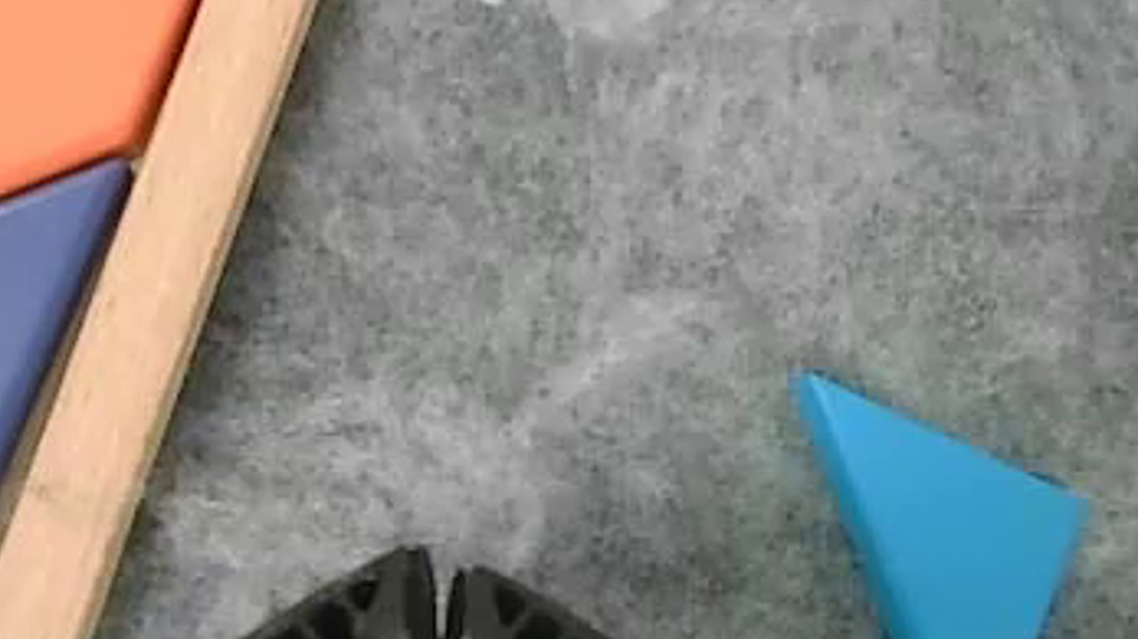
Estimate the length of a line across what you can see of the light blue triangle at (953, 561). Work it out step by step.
Actual size ≈ 2.5 cm
Endpoints: (873, 592), (1087, 510)
Size in pixels = √((1087 - 873)² + (592 - 510)²) = 229 px
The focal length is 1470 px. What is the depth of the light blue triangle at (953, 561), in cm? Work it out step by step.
Depth = focal length · actual size / size in pixels = 1470 · 2.5 / 229 = 16.0 cm
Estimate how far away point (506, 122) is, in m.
0.163
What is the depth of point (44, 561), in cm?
14.3
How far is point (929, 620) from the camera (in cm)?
15.9
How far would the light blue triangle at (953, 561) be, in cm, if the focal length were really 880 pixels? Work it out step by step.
Depth = focal length · actual size / size in pixels = 880 · 2.5 / 229 = 9.6 cm
